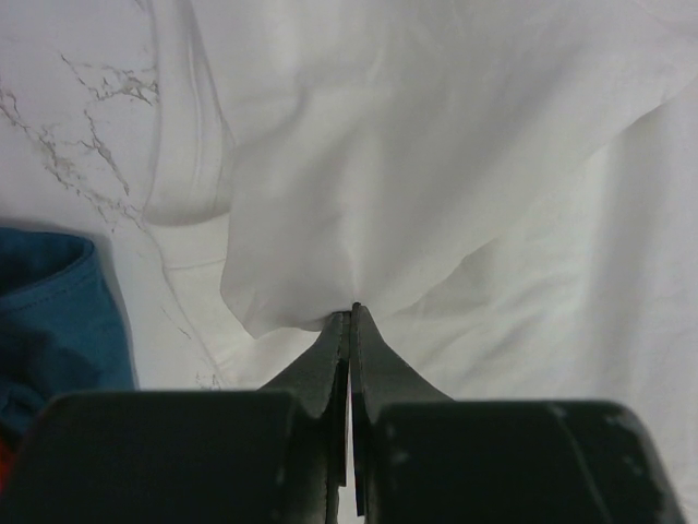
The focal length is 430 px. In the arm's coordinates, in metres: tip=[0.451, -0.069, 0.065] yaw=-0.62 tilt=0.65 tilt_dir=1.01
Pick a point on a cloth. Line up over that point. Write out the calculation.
Cloth: at (63, 344)
Where the gripper would land: (353, 299)
Offset right in the picture ≈ -0.130 m
Offset up in the picture ≈ -0.025 m
Picture right, in the arm's axes = (cos(yaw), sin(yaw)) = (cos(-0.62), sin(-0.62)) = (0.814, -0.581)
Picture up, in the arm's axes = (-sin(yaw), cos(yaw)) = (0.581, 0.814)
Move = offset right × picture right + offset up × picture up = -0.130 × (0.814, -0.581) + (-0.025) × (0.581, 0.814) = (-0.120, 0.055) m
New position = tip + move = (0.451, -0.069) + (-0.120, 0.055) = (0.331, -0.014) m
Distance to move = √((-0.120)² + 0.055²) = 0.132 m
Lined up already (within 0.02 m)? 0.132 ≥ 0.02, so no
